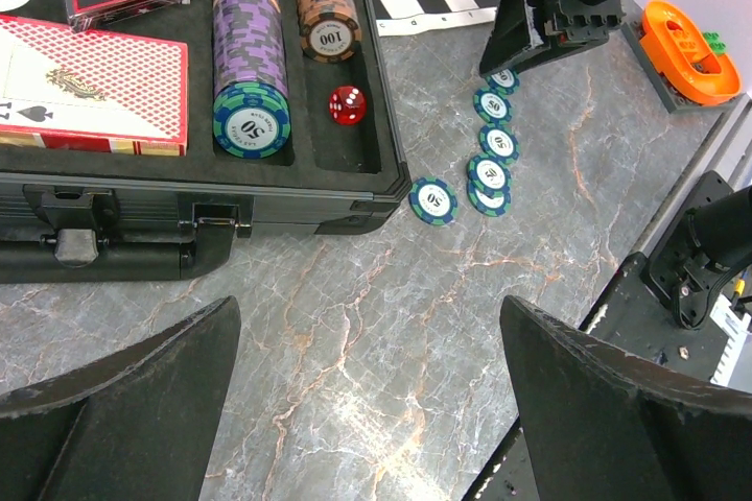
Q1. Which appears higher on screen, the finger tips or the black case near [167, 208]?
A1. the black case near [167, 208]

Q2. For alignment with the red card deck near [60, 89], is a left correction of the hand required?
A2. yes

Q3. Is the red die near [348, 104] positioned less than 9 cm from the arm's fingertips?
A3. no

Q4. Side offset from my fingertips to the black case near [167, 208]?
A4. 9.9 cm to the left

